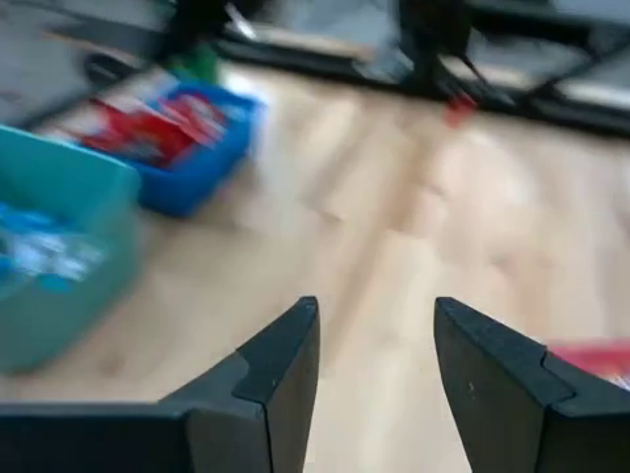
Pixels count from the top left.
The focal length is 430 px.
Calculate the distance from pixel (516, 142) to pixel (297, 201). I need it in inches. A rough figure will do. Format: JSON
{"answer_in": 11}

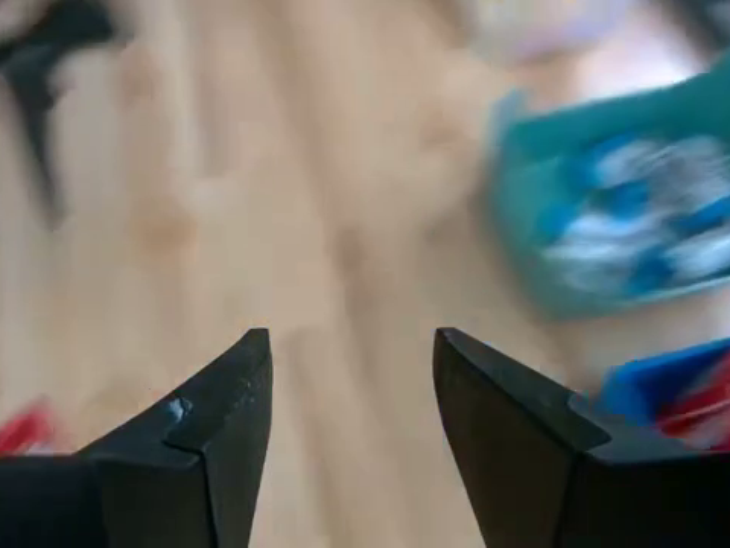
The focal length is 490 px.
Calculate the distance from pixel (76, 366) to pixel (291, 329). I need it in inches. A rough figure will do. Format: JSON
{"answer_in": 5}

